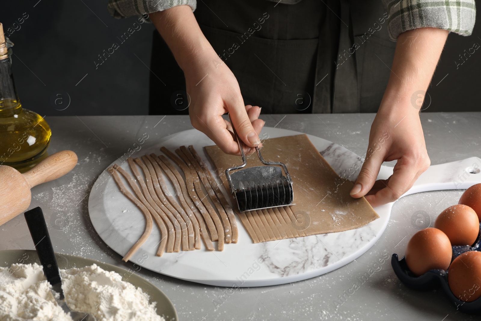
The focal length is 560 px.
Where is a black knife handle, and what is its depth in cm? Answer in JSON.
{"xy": [43, 245], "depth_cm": 56.9}
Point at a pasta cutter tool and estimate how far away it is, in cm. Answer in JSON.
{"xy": [259, 183], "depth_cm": 70.7}
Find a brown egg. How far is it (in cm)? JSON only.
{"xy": [428, 251], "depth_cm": 59.8}
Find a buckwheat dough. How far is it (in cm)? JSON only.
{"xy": [306, 187], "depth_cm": 76.0}
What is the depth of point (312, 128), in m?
0.940
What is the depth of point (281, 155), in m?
0.825
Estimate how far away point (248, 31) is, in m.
0.972
